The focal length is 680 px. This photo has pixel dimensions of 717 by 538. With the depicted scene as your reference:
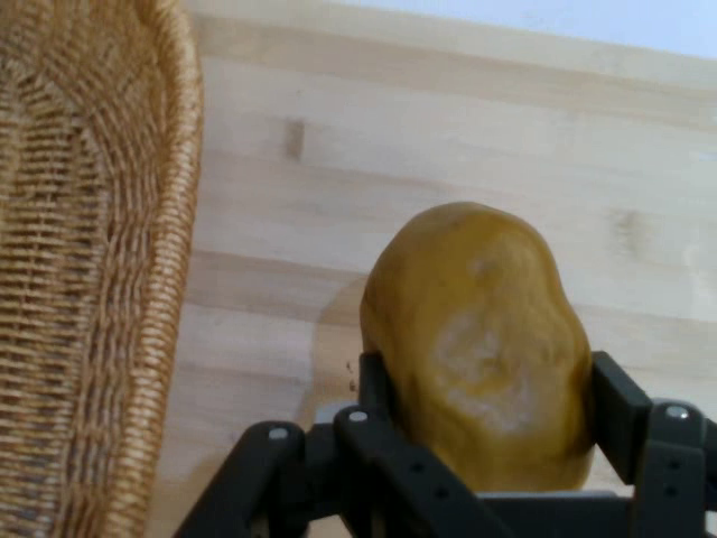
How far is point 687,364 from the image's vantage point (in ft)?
0.894

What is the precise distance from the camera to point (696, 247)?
11.54 inches

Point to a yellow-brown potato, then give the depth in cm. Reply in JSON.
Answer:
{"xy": [476, 342], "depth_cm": 15.7}

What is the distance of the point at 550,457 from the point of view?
0.494 feet

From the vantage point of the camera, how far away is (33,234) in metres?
0.273

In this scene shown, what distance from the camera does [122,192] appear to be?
280mm

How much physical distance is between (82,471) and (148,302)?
0.273ft

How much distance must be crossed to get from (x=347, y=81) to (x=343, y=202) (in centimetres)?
6.4

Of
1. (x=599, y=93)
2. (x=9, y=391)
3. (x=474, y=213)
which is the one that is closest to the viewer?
(x=474, y=213)

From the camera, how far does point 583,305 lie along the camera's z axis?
0.280m

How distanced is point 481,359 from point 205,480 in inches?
5.30

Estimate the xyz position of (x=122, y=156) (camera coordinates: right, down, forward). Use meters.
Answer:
(-0.099, -0.047, 0.286)

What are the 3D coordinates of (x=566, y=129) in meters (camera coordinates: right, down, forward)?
(0.095, -0.064, 0.313)

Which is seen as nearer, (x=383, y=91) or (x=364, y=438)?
(x=364, y=438)

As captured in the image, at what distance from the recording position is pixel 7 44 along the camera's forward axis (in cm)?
30.3

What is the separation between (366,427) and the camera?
0.418 feet

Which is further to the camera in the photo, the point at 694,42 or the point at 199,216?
the point at 694,42

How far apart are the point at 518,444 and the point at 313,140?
191 mm
